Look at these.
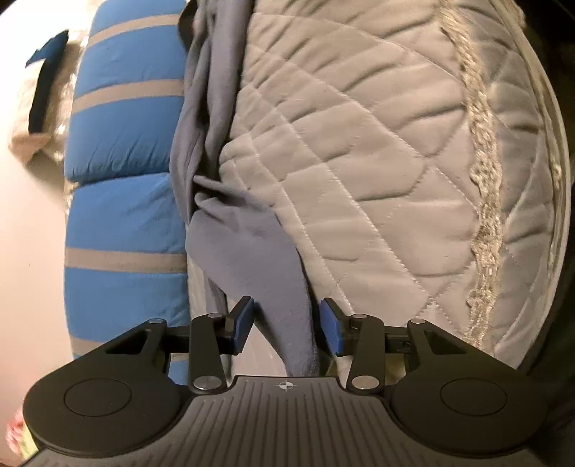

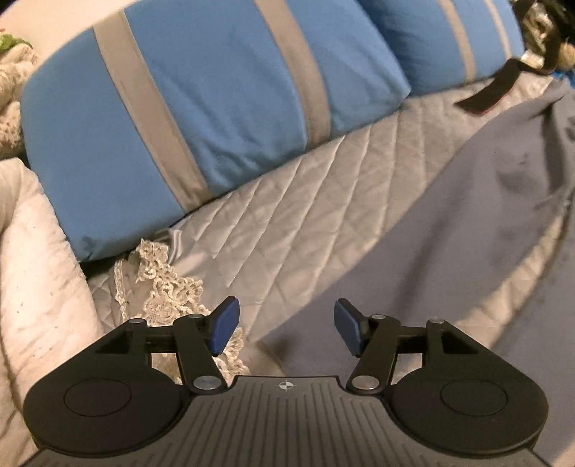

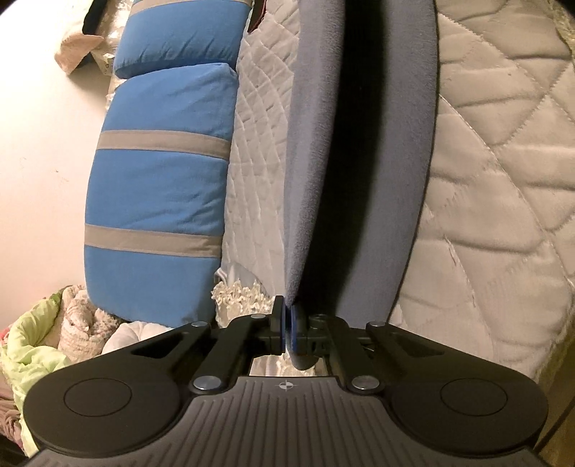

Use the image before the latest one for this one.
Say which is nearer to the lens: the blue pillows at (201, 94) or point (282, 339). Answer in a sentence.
The nearer to the camera, of the blue pillows at (201, 94) and point (282, 339), is point (282, 339).

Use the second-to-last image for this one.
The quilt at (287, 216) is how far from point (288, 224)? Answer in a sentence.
The segment joining point (288, 224) and the quilt at (287, 216) has a length of 1.4 cm.

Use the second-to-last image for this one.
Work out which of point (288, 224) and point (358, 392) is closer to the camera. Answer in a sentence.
For point (288, 224) versus point (358, 392), closer to the camera is point (358, 392).

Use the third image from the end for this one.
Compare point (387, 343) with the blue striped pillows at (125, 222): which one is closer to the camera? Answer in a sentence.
Measured from the camera, the closer of point (387, 343) and the blue striped pillows at (125, 222) is point (387, 343).

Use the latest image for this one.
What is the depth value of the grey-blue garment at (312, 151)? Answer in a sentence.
The range from the camera to the grey-blue garment at (312, 151) is 12.9 cm.

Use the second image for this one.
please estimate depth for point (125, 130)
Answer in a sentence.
Measured from the camera, point (125, 130) is 26.2 cm away.

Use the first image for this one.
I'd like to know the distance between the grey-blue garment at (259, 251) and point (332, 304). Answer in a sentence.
As the crow flies, the grey-blue garment at (259, 251) to point (332, 304) is 8.2 cm.

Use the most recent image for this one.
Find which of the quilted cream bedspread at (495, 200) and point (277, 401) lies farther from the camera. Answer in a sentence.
Of the quilted cream bedspread at (495, 200) and point (277, 401), the more distant from the viewpoint is the quilted cream bedspread at (495, 200).

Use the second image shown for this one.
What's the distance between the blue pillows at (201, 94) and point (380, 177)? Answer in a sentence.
From the blue pillows at (201, 94) to point (380, 177) it is 24.1 cm.

